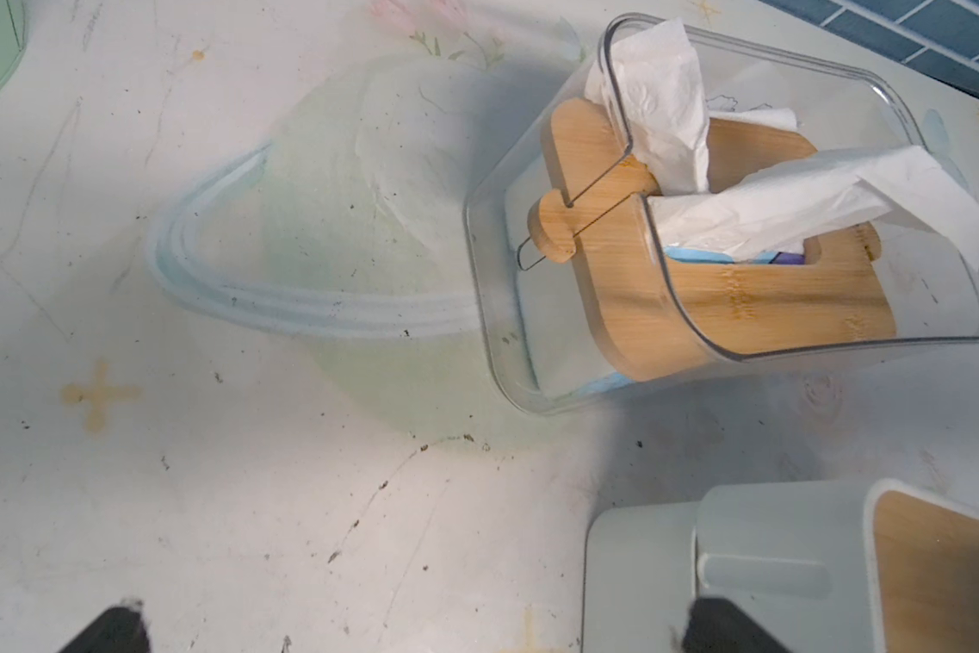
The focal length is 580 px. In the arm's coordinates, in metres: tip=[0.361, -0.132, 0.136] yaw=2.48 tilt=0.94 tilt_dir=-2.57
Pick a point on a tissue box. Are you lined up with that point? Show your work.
Tissue box: pixel (616, 320)
Spot straight below the gripper: (267, 576)
Error right in the image ≈ 0.098 m
Error up in the image ≈ 0.076 m
Image right, in the arm's axes = (cos(yaw), sin(yaw)) = (cos(2.48), sin(2.48)) = (-0.789, 0.614)
Image up, in the arm's axes = (-sin(yaw), cos(yaw)) = (-0.614, -0.789)
Move = error right × image right + error up × image up = 0.098 × (-0.789, 0.614) + 0.076 × (-0.614, -0.789) = (-0.124, 0.000) m
New position = tip + move = (0.361, -0.132) + (-0.124, 0.000) = (0.237, -0.132) m
Length of the move = √((-0.124)² + 0.000²) = 0.124 m
Lined up (within 0.02 m)? 0.124 ≥ 0.02, so no
